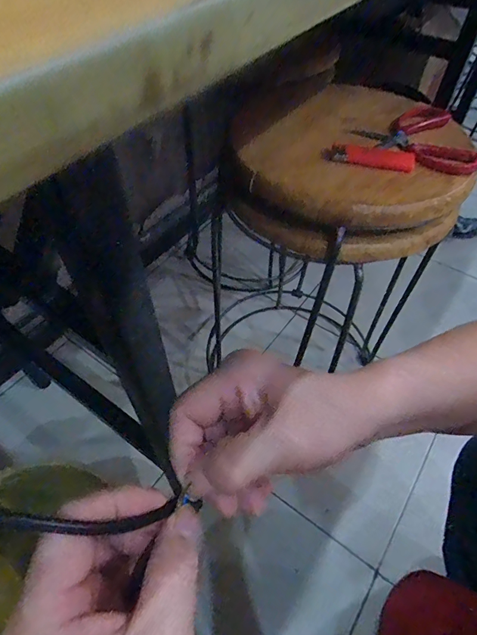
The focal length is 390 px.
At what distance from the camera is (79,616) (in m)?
0.149

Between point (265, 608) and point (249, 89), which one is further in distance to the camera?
point (249, 89)

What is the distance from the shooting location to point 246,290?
101.9 cm

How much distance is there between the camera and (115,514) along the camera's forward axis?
17.5cm

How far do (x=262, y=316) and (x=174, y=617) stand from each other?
80.6 cm

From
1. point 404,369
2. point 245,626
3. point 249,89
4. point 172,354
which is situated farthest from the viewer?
point 172,354

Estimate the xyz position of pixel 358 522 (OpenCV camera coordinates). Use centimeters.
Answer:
(20.4, 35.0, 66.5)

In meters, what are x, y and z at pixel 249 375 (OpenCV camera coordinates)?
(0.006, 0.032, 0.214)

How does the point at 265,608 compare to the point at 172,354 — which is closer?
the point at 265,608

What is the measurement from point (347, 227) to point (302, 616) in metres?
0.590

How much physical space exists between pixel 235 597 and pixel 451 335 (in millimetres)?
545

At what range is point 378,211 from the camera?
14.61 inches

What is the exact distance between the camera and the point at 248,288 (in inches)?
40.05

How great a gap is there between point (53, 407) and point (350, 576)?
2.051 feet

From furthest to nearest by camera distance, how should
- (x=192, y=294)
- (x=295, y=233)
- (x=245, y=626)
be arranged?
(x=192, y=294) → (x=245, y=626) → (x=295, y=233)

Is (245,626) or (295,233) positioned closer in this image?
(295,233)

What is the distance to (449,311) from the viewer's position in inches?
42.27

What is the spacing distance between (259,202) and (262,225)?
1.04 inches

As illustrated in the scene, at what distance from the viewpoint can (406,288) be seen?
0.724 metres

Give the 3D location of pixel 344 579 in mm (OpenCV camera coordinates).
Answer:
(170, 422, 629)

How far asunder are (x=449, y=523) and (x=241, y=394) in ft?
1.518

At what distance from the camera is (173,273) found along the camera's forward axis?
3.429 ft

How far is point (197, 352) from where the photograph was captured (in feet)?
2.950
